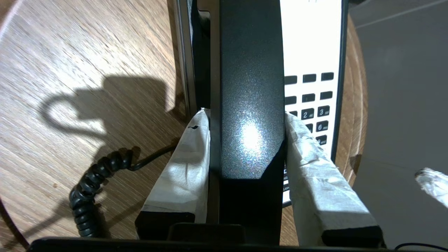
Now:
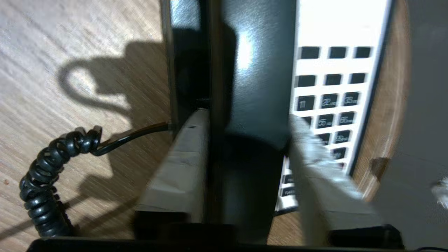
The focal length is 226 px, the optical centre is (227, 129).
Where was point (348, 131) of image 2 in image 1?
[325, 136]
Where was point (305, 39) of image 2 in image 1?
[287, 65]
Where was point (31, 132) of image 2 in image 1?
[77, 143]
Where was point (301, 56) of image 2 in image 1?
[285, 77]
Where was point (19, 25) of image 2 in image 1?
[74, 61]
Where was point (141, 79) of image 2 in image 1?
[163, 99]
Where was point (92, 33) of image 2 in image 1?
[127, 65]
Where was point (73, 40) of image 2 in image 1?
[113, 70]
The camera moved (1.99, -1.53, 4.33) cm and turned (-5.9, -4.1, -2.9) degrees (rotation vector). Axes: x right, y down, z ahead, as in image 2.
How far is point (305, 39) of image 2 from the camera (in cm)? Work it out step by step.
In image 1: (287, 65)
Lens distortion: small
With the camera's turn undone = (287, 65) rotated by (5.9, 4.1, 2.9) degrees = (311, 41)
Shift in x = 311 - 305 = 6 px, too small to triangulate
Depth ≈ 14.1 cm
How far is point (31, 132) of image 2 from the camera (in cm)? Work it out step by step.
In image 1: (77, 143)
Lens distortion: too large to triangulate
Depth ≈ 14.4 cm
